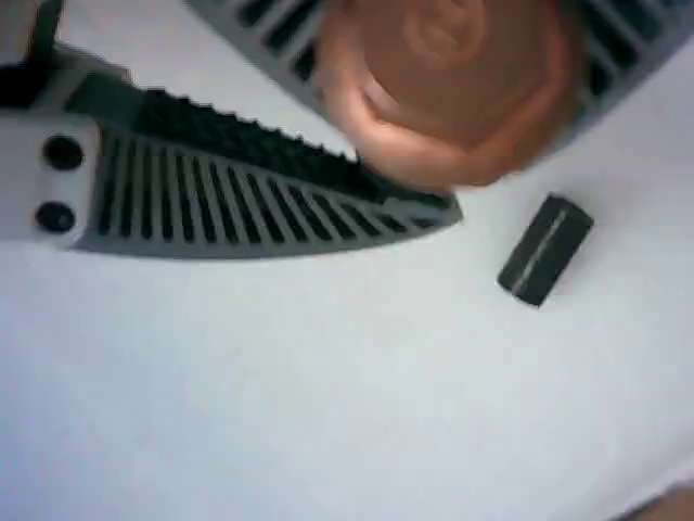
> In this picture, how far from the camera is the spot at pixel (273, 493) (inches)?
11.7 inches
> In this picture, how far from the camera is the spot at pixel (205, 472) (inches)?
11.8 inches
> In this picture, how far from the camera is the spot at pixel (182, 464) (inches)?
11.9 inches
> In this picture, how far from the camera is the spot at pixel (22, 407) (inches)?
12.2 inches
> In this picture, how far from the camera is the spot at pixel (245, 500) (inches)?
11.7 inches
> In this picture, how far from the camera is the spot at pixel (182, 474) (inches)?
11.8 inches
